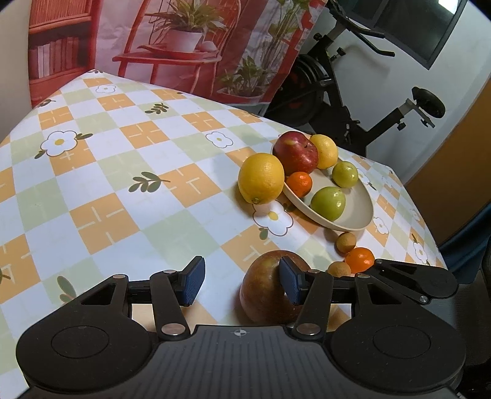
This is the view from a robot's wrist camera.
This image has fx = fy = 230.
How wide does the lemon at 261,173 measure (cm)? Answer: 5.2 cm
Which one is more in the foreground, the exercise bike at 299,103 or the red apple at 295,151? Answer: the red apple
